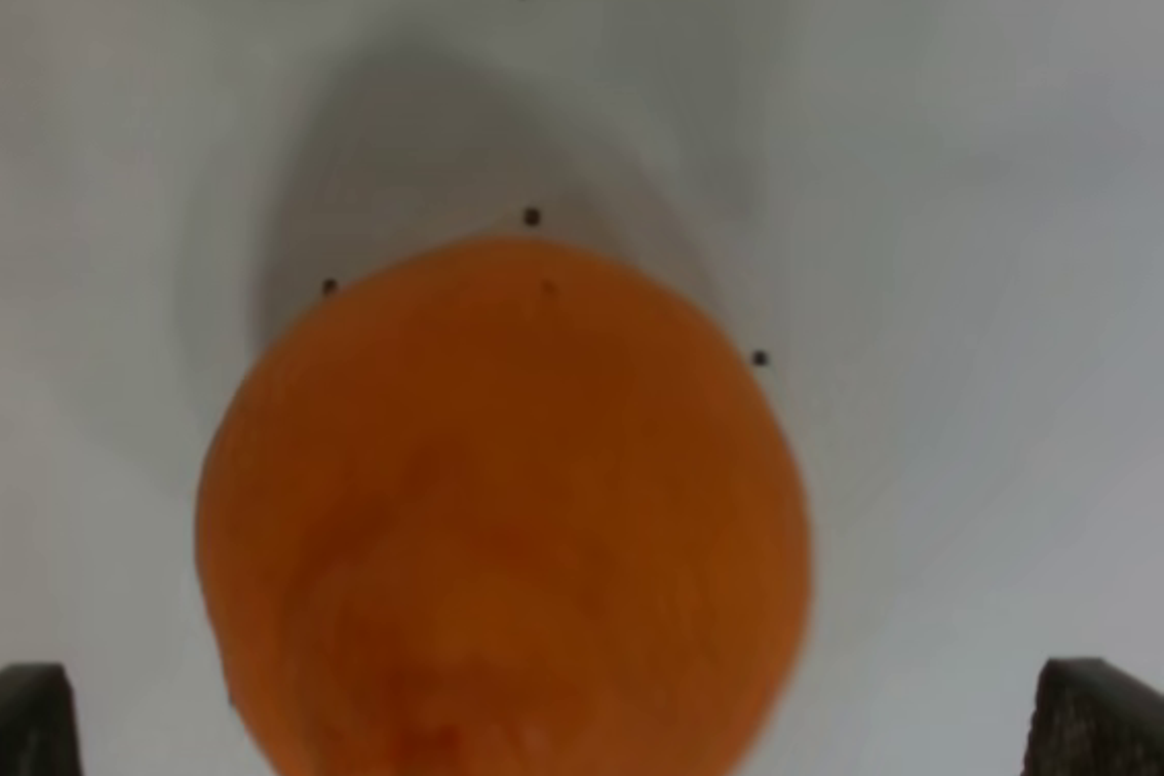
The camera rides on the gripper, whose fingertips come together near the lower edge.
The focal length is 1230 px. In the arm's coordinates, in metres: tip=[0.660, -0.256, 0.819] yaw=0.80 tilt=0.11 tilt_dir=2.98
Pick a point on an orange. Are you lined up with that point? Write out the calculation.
Orange: at (503, 530)
Where the gripper would land: (553, 703)
Gap right in the picture ≈ -0.005 m
Gap up in the picture ≈ 0.015 m
Picture right, in the arm's axes = (cos(yaw), sin(yaw)) = (cos(0.80), sin(0.80)) = (0.697, 0.717)
Picture up, in the arm's axes = (-sin(yaw), cos(yaw)) = (-0.717, 0.697)
Move = gap right * picture right + gap up * picture up = -0.005 * (0.697, 0.717) + 0.015 * (-0.717, 0.697) = (-0.014, 0.007) m
Goal = tip + move = (0.660, -0.256) + (-0.014, 0.007) = (0.646, -0.249) m
Length of the move = sqrt((-0.014)^2 + 0.007^2) = 0.016 m
Lined up (within 0.02 m)? 0.016 < 0.02, so yes
